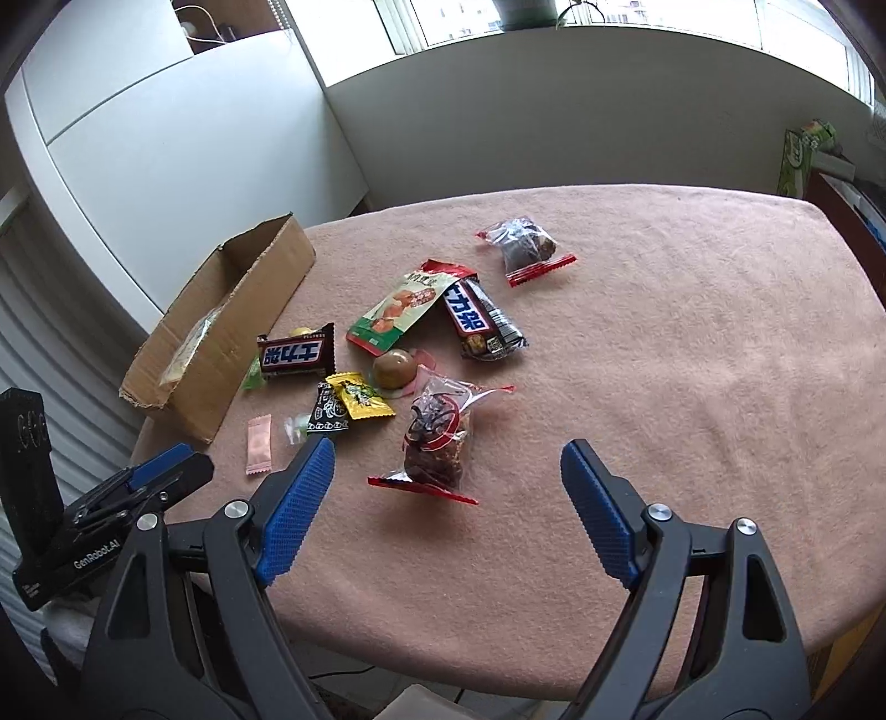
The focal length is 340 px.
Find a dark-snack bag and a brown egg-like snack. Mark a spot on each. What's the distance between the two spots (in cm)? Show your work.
Dark-snack bag: at (438, 433), depth ≈ 15.4 cm
Brown egg-like snack: at (395, 368), depth ≈ 21.0 cm
Gap across the image ≈ 3.9 cm
Depth gap = 21.0 − 15.4 = 5.6 cm
Total distance = √(gap across the image² + depth gap²) = √(3.9² + 5.6²) = 6.8 cm
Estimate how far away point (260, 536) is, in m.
0.063
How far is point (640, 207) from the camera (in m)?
0.264
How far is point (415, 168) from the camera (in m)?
0.749
